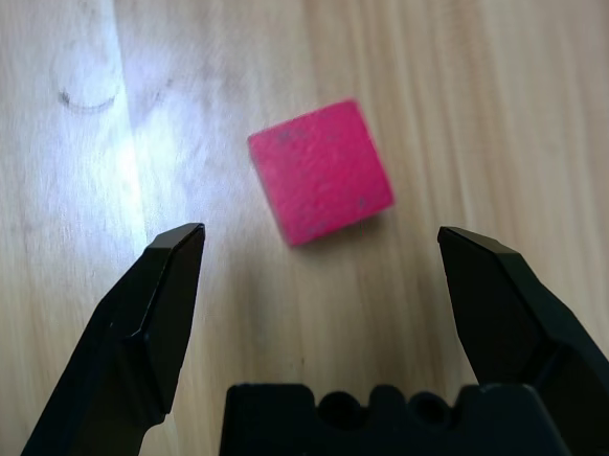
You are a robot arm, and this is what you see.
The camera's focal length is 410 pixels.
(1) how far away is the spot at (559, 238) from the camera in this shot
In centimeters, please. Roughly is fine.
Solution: 19cm
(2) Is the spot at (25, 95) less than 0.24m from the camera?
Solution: Yep
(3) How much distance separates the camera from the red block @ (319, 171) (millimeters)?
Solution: 147mm
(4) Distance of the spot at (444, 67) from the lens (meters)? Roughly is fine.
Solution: 0.19m
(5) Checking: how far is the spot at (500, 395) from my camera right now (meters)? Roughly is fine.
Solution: 0.06m
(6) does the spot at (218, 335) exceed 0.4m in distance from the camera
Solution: Nope
